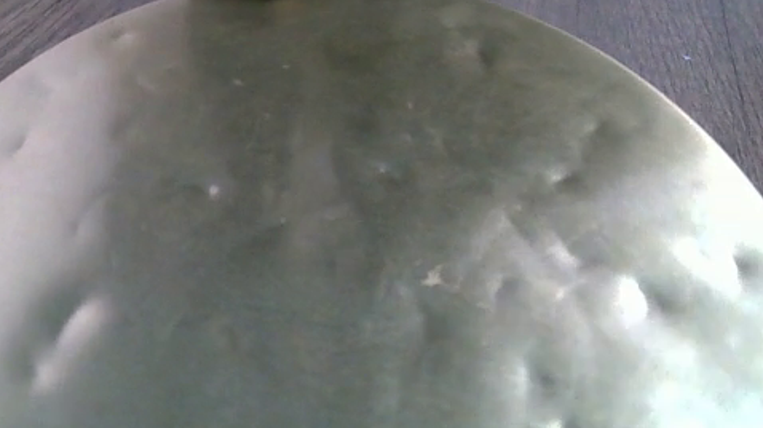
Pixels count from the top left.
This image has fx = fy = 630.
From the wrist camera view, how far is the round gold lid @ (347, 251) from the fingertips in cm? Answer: 4.7cm from the fingertips.
